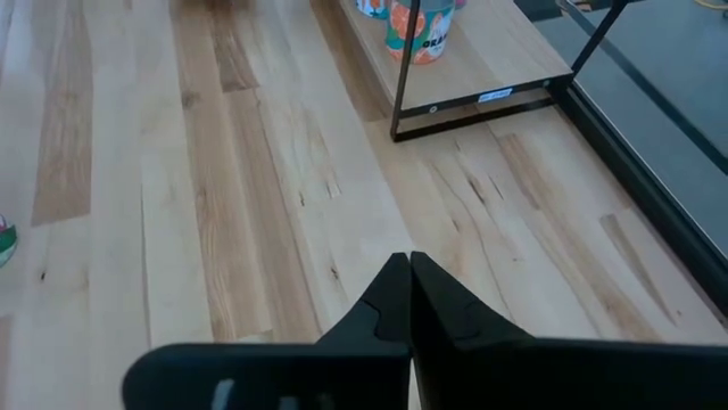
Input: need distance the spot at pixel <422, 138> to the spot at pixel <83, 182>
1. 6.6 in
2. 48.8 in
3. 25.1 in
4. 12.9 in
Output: 4
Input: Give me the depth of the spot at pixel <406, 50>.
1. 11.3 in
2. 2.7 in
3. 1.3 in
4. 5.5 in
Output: 1
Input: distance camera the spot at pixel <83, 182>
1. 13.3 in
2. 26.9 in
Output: 1
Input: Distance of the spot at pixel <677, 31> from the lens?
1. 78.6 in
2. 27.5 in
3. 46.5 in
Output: 1
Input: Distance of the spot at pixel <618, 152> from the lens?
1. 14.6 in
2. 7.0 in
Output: 1
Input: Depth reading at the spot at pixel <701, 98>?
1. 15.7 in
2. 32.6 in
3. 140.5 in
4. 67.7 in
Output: 4
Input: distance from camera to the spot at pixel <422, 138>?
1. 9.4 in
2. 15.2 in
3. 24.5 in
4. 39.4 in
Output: 2
